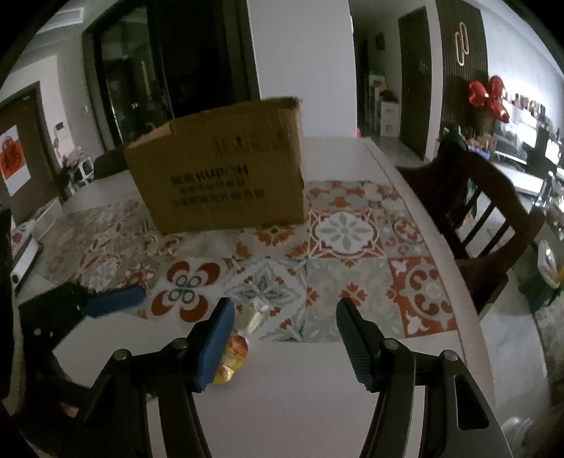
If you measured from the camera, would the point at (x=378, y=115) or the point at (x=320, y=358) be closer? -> the point at (x=320, y=358)
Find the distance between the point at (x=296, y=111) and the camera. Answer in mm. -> 186 millimeters
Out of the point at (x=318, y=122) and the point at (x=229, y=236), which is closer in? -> the point at (x=229, y=236)
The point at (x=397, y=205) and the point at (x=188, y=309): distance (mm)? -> 312 millimeters
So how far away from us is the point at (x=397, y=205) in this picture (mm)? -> 296 millimeters
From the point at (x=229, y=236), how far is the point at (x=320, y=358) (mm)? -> 192 millimeters
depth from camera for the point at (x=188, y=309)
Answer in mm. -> 203 millimeters
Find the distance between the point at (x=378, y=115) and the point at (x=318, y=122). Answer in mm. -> 2343 millimeters
